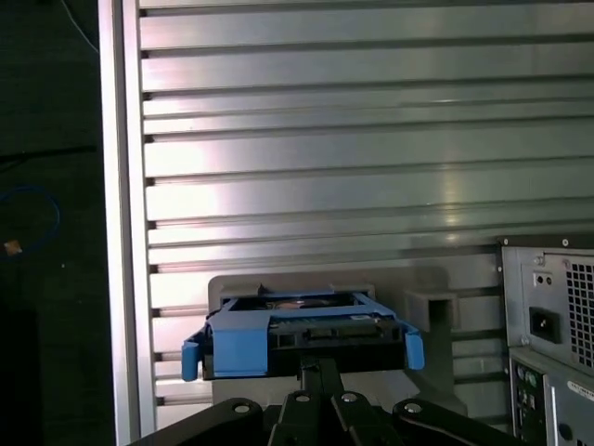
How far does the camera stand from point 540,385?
289mm

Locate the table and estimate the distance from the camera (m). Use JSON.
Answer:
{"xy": [325, 140], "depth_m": 0.342}

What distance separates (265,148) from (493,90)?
225 mm

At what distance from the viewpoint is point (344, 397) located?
0.372 feet

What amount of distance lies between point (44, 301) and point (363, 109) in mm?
1205

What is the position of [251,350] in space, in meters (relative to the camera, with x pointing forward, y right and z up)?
(0.176, -0.022, -0.059)

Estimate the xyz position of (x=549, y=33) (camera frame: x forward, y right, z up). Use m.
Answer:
(0.351, 0.244, 0.187)

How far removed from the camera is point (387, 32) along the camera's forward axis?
1.135 ft

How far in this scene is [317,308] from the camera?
254 mm

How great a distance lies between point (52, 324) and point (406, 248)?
120.0cm

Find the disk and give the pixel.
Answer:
(297, 305)

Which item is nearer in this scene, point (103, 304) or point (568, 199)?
point (568, 199)

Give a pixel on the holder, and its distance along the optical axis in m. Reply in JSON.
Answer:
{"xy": [418, 309], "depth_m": 0.305}

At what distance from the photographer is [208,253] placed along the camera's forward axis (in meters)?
0.336

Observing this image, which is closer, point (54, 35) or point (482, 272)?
point (482, 272)

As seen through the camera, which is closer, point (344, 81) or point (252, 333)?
point (252, 333)

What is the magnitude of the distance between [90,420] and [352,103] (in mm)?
1266

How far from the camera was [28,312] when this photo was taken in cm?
112.4

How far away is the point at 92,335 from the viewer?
3.713 ft

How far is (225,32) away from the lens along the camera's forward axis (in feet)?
1.120
